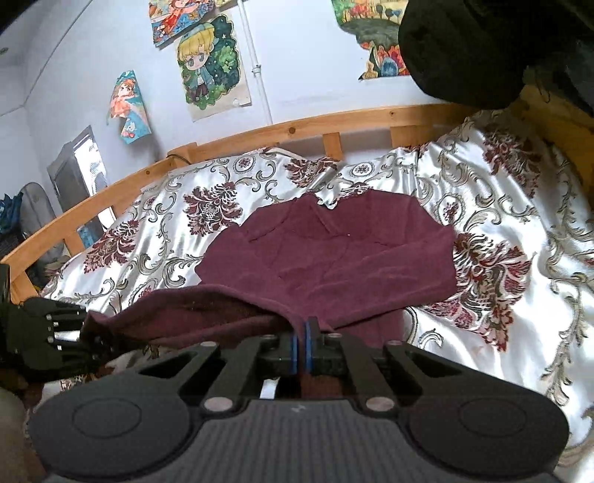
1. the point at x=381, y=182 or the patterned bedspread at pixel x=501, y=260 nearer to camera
Closer: the patterned bedspread at pixel x=501, y=260
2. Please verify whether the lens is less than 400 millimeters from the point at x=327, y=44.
No.
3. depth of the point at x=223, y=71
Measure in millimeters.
Approximately 749 millimeters.
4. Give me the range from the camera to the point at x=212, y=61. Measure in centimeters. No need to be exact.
Estimated at 73 centimeters.
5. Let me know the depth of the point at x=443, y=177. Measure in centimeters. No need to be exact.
Approximately 47 centimeters.
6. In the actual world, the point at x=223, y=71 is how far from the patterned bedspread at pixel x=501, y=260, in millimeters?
Close to 937 millimeters.
